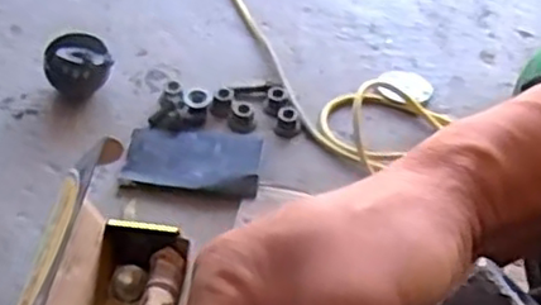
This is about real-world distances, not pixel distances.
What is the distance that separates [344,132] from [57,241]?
389 mm

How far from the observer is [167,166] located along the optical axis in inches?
31.75

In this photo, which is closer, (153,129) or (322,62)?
(153,129)

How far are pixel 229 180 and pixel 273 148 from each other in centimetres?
7.6

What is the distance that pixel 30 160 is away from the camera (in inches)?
31.80

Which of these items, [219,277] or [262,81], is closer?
[219,277]

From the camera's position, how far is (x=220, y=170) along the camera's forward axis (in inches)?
31.29

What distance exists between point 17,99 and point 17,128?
4.4 centimetres

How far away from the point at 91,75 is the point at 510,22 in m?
0.526

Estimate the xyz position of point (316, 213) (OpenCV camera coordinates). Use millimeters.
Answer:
(15, 19, 257)

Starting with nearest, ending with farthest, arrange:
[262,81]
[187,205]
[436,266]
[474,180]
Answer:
[436,266]
[474,180]
[187,205]
[262,81]

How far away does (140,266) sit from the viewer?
28.10 inches

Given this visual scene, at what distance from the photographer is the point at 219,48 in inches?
37.00

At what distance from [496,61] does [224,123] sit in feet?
1.132

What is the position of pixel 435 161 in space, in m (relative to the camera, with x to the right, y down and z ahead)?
(0.057, 0.003, 0.280)

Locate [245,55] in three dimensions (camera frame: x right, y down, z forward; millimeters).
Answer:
(-29, -113, 933)

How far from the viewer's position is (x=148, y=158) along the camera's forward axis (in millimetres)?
812

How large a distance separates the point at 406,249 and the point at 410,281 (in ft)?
0.035

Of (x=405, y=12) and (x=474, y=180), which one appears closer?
(x=474, y=180)

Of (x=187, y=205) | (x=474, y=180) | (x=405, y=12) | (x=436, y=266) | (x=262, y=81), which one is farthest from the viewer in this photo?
(x=405, y=12)

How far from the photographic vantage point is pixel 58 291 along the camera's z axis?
611mm

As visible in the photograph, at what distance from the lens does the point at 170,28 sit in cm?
95.6

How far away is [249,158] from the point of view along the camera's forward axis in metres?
0.815
